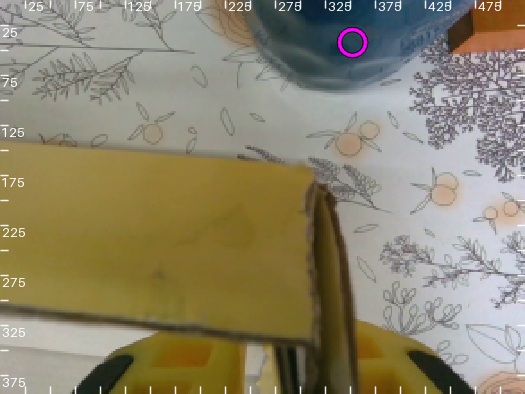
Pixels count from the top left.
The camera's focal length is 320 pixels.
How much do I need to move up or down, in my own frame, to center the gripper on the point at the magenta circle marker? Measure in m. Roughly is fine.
Up 0.07m.
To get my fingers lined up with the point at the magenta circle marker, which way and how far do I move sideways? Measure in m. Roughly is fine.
Right 0.02m.
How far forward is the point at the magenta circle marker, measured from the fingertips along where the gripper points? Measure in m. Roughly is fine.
Approx. 0.03m.
